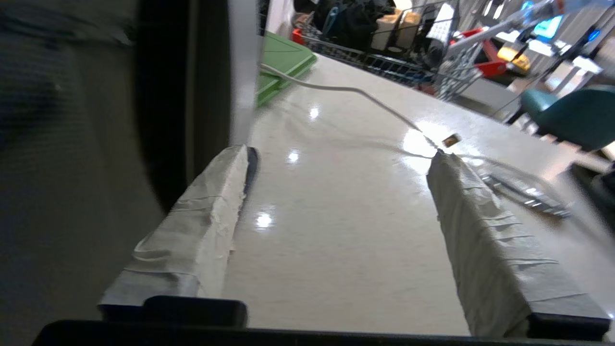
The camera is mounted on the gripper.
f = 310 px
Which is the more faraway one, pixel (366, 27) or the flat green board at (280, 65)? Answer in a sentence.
Ranking pixel (366, 27) and the flat green board at (280, 65) by depth, the farther comes out as pixel (366, 27).
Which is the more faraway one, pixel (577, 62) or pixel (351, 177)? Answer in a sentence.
Ranking pixel (577, 62) and pixel (351, 177) by depth, the farther comes out as pixel (577, 62).
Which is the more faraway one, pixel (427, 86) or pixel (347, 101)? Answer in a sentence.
Ranking pixel (427, 86) and pixel (347, 101) by depth, the farther comes out as pixel (427, 86).
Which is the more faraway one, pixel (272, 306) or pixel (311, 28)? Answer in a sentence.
Ranking pixel (272, 306) and pixel (311, 28) by depth, the farther comes out as pixel (311, 28).
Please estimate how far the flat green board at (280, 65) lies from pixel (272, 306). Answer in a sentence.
In the real scene, the flat green board at (280, 65) and pixel (272, 306) are separated by 45 centimetres, point to point.
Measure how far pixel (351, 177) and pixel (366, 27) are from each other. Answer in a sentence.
The segment joining pixel (351, 177) and pixel (366, 27) has a length of 82 centimetres.
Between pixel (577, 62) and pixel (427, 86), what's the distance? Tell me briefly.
Straight-line distance, pixel (577, 62) to pixel (427, 86): 179 centimetres.
